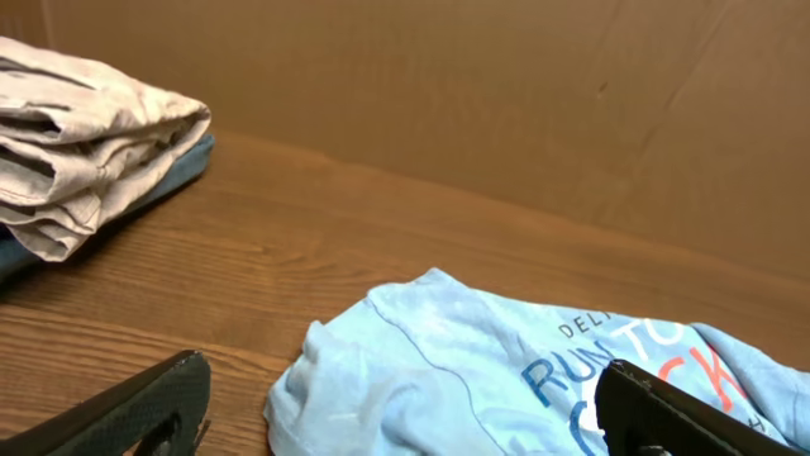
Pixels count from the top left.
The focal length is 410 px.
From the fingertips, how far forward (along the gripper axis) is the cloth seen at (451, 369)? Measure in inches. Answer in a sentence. The remaining forward travel before the fingers are even with the cloth seen at (451, 369) is 6.6 inches.
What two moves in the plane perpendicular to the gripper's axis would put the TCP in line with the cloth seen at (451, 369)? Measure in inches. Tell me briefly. Go 1.4 inches to the right and 6.5 inches down.
